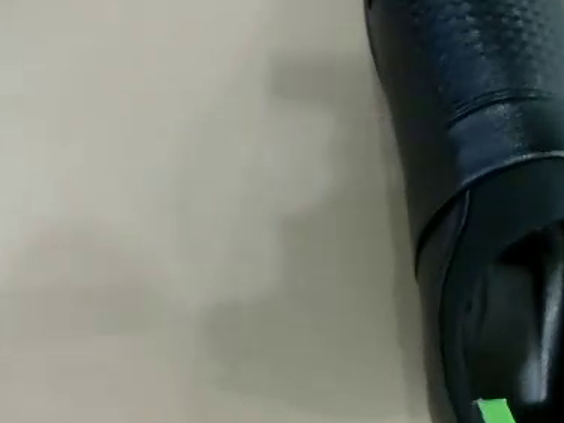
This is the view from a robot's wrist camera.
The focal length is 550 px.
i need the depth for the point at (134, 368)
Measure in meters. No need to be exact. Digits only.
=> 0.25
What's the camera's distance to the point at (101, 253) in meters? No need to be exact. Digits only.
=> 0.24
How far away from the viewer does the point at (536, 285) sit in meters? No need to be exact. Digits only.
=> 0.16
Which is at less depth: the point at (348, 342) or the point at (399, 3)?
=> point at (399, 3)
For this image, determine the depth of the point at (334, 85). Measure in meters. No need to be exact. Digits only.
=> 0.22
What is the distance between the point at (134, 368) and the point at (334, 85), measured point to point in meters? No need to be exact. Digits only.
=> 0.16
